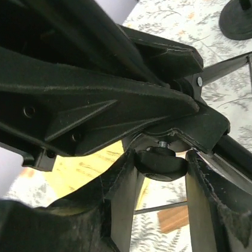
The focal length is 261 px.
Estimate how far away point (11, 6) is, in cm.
11.1
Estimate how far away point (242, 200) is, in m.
0.076
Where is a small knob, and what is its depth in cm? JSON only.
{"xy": [162, 162], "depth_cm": 13.1}
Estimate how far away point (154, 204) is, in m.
0.403
